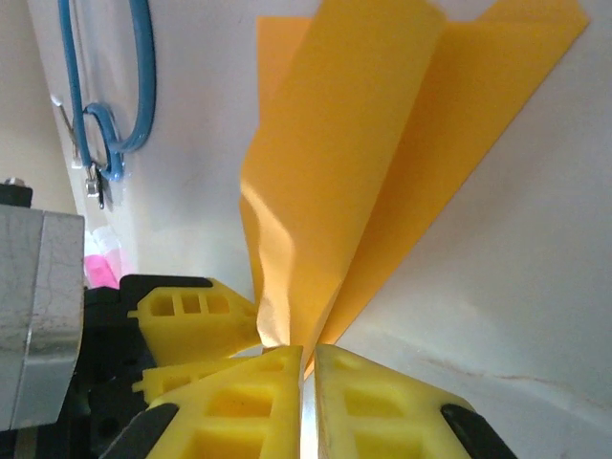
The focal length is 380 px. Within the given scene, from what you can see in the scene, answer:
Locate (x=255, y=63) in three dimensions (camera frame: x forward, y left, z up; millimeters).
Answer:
(142, 18, 63)

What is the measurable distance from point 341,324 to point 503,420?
0.055 metres

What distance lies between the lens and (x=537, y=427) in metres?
0.089

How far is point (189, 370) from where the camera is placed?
137 millimetres

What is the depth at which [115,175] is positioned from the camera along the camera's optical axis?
326 millimetres

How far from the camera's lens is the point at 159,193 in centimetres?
26.7

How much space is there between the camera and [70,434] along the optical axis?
113mm

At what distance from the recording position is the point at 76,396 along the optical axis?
12.3cm

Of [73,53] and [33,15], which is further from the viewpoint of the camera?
[33,15]

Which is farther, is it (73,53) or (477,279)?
(73,53)

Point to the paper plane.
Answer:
[344, 183]

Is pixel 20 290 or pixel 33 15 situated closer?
pixel 20 290

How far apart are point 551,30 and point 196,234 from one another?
20.0 centimetres

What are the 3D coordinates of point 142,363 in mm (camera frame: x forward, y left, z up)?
(157, 68, -57)

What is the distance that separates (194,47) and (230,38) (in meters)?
0.035

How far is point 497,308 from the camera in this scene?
0.090m

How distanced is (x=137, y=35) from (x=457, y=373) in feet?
0.742

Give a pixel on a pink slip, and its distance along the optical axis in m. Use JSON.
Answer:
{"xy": [101, 269], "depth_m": 0.474}

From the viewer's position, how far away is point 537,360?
8.6 centimetres
